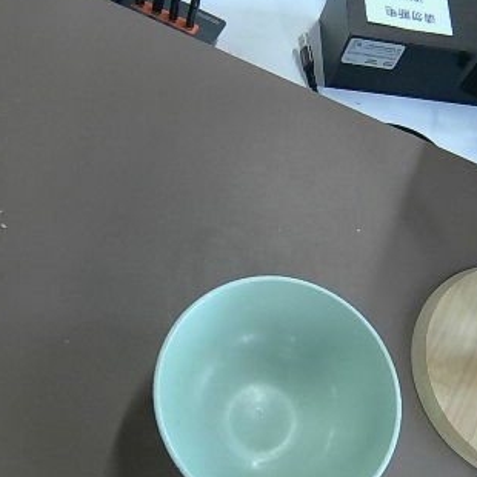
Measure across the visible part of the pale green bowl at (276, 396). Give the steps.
True size ≈ 13.3 cm
Opposite edges: (154, 400), (400, 400)
Size in the image = 400 - 154 = 246 px
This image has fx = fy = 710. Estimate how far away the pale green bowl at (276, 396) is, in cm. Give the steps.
Depth = focal length * true size / size in the image = 710 * 13.3 / 246 = 38.4 cm
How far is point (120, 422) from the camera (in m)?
0.404
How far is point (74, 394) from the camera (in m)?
0.403
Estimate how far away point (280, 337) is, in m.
0.416
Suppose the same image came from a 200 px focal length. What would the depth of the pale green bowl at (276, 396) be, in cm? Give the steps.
Depth = focal length * true size / size in the image = 200 * 13.3 / 246 = 10.8 cm
